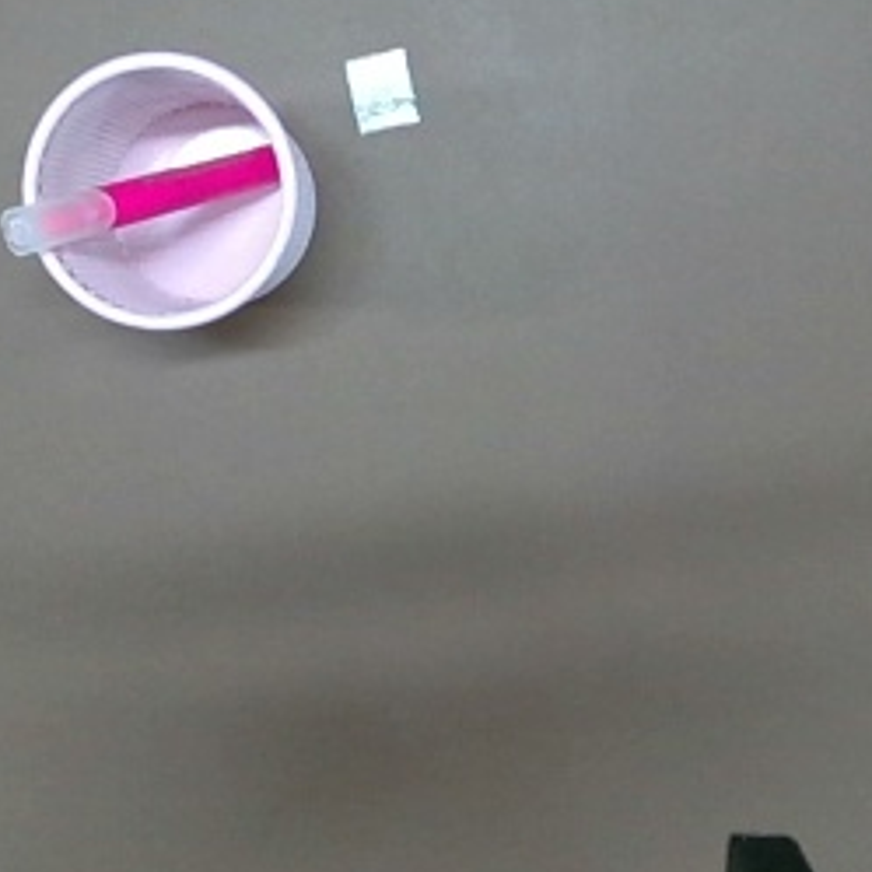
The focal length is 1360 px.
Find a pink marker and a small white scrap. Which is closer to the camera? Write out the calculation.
Pink marker: at (50, 222), depth ≈ 44.7 cm
Small white scrap: at (379, 75), depth ≈ 52.9 cm
Compare the depths: 44.7 < 52.9
Closer to the camera: pink marker
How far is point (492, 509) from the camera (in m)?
0.547
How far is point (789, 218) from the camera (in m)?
0.533
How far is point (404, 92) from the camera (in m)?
0.529
